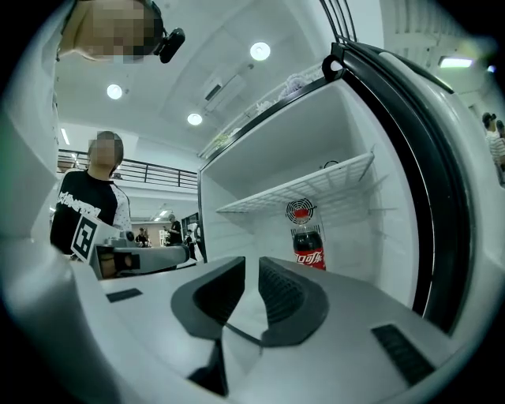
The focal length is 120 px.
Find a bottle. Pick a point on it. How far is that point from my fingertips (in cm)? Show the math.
Where the fingertips would meet: pixel (245, 255), depth ~ 10.7 cm
Bottle: pixel (308, 243), depth ~ 22.0 cm
Forward = object depth - fingertip depth = 22.0 - 10.7 = 11.3 cm
Right of the fingertips ~ 11.8 cm
Down from the fingertips ~ 3.6 cm
Total distance = sqrt(forward**2 + right**2 + down**2) = sqrt(11.3**2 + 11.8**2 + 3.6**2) = 16.7 cm
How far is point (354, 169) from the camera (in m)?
0.16
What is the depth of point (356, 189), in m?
0.24
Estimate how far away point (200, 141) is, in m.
4.67
